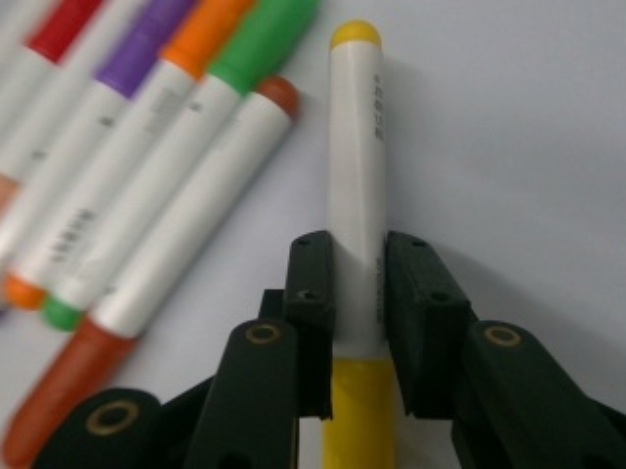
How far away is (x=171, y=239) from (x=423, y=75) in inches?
3.69

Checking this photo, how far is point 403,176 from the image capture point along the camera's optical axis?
13.0cm

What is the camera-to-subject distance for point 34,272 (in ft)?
0.424

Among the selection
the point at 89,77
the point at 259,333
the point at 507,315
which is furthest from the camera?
the point at 89,77

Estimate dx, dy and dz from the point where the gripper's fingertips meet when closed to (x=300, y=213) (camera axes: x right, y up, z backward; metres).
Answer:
(-0.013, 0.013, -0.020)

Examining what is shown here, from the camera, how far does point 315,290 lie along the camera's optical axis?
75 millimetres

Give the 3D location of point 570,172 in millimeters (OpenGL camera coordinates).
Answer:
(75, 18, -122)

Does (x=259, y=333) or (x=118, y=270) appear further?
(x=118, y=270)

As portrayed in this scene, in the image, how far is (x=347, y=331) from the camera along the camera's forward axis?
8.8cm

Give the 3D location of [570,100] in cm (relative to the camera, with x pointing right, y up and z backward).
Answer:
(7.7, 4.0, -12.7)

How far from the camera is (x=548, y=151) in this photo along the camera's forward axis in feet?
0.409

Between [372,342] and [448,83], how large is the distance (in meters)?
0.090

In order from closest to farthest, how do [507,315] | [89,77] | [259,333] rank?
1. [259,333]
2. [507,315]
3. [89,77]

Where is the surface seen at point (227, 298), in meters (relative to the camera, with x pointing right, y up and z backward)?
(-0.026, -0.020, -0.131)

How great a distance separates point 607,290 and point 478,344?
74 mm

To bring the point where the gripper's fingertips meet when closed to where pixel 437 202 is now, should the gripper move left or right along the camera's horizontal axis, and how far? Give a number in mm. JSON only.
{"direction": "right", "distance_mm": 28}

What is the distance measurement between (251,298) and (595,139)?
0.112 metres

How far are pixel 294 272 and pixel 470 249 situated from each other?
6.4 centimetres

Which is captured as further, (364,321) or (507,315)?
(507,315)

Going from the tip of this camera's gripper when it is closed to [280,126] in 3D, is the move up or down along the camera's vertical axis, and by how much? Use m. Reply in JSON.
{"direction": "up", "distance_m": 0.040}

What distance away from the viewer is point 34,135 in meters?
0.140

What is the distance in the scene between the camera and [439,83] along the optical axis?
134mm

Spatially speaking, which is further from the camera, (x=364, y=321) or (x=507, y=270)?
(x=507, y=270)

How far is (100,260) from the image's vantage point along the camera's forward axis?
127mm

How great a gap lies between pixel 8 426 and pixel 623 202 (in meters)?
0.184

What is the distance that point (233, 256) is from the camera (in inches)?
5.23

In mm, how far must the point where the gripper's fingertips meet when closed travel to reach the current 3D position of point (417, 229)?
27
